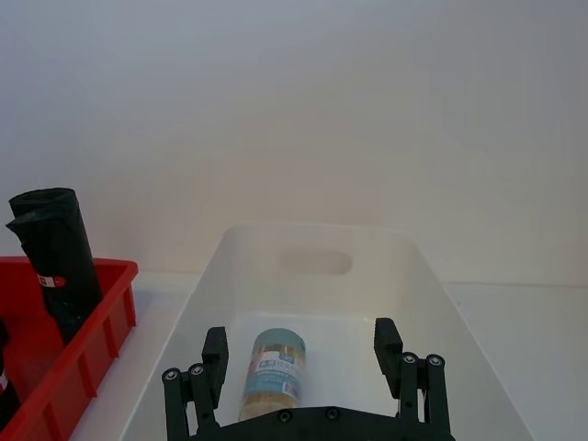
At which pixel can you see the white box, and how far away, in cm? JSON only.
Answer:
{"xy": [358, 358], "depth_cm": 36.0}

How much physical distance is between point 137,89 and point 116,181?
118 millimetres

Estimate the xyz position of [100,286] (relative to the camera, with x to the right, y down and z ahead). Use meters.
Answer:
(-0.207, 0.070, 0.387)

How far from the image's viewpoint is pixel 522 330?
0.42 meters

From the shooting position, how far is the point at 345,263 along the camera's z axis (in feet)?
1.29

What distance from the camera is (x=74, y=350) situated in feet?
0.89

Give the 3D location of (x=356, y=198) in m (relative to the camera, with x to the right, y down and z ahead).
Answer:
(0.080, -0.028, 0.457)

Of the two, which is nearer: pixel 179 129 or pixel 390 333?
pixel 390 333

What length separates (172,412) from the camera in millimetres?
123

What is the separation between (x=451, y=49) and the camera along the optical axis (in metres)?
0.38

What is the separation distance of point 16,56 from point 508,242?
0.63 meters

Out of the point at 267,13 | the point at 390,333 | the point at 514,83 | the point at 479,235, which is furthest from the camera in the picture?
the point at 479,235

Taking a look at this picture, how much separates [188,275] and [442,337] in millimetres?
341

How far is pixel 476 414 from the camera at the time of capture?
8.63 inches

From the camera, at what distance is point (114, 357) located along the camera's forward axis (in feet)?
1.17

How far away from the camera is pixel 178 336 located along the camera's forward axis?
23.5 centimetres

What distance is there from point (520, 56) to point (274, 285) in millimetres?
366

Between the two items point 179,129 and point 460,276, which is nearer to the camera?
point 179,129
